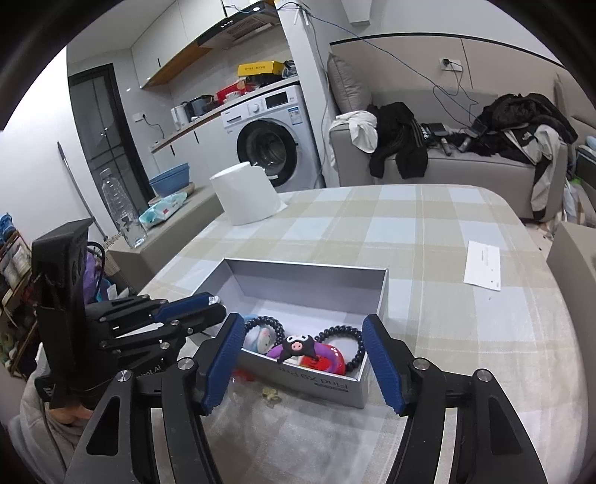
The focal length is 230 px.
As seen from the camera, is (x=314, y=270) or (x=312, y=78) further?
(x=312, y=78)

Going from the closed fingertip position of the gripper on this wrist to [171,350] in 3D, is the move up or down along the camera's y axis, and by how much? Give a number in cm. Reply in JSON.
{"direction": "down", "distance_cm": 2.3}

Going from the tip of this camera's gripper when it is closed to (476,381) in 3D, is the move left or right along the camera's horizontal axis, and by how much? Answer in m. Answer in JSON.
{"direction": "right", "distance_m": 0.059}

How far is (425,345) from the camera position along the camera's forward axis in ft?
0.58

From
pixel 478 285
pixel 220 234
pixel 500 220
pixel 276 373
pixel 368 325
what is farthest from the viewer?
pixel 220 234

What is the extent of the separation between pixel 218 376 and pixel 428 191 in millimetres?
480

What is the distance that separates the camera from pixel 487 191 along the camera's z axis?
0.36 meters

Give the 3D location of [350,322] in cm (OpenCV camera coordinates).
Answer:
(4.5, 6.4, 21.9)

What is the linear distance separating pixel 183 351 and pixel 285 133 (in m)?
1.28

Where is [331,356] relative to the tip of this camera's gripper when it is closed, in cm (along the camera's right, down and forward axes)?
(2.0, 4.1, 4.0)

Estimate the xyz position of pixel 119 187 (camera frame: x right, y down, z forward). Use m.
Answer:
(-0.458, -0.176, 0.408)

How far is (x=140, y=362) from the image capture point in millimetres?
103

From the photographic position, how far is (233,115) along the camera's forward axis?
4.155 feet

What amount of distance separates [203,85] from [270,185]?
7.221 feet

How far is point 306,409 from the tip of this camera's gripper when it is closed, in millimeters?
91

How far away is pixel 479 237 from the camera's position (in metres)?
0.26

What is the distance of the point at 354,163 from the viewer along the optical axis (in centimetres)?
104.5

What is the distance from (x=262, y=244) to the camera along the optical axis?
15.55 inches

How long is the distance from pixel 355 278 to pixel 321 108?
4.202ft

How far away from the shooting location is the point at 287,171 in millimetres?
1347

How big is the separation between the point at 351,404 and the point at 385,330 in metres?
0.09

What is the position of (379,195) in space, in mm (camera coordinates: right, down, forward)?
(153, -128, 441)

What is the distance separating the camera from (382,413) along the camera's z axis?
14.0 centimetres

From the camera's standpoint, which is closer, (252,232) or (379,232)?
(379,232)

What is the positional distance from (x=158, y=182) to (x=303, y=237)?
1.970 feet

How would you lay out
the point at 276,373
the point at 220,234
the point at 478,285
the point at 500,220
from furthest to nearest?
1. the point at 220,234
2. the point at 500,220
3. the point at 478,285
4. the point at 276,373

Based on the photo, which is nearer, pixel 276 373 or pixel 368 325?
pixel 368 325
